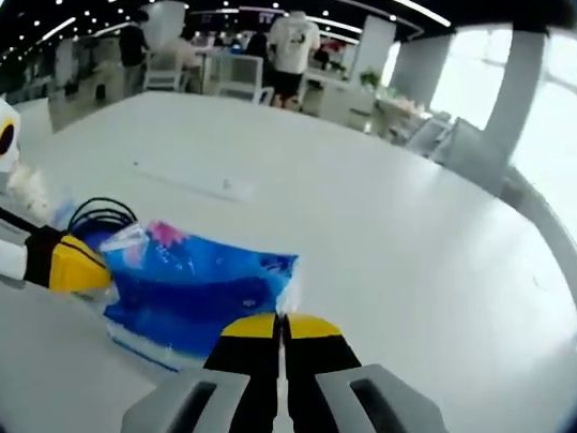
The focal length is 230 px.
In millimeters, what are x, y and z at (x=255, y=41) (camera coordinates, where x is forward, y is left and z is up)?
(1801, 322, 1793)

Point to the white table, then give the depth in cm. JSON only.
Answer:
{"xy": [383, 240], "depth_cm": 34.6}

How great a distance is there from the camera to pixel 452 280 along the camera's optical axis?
0.305m

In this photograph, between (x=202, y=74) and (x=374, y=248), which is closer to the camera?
(x=374, y=248)

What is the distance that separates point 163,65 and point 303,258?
9.899 ft

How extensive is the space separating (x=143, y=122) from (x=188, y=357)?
65.4cm

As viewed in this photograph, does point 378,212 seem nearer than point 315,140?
Yes

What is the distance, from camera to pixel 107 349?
0.135 m

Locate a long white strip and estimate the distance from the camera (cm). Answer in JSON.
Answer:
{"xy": [196, 179], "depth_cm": 36.3}

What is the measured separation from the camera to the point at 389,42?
11.653 ft

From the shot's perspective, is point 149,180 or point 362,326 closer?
point 362,326

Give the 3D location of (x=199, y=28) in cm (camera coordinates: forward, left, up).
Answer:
(219.9, 122.6, 266.3)

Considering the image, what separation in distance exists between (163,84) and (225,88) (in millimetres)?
993

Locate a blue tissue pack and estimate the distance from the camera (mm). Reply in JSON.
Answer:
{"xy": [201, 288], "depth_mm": 126}

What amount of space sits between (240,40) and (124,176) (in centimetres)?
315.5

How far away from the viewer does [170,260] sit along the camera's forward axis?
0.141 meters

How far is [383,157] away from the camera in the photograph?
0.662 m

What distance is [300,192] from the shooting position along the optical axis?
397 mm

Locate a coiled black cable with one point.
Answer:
(100, 217)

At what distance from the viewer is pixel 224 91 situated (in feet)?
6.580

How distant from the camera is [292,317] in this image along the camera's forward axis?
0.330ft
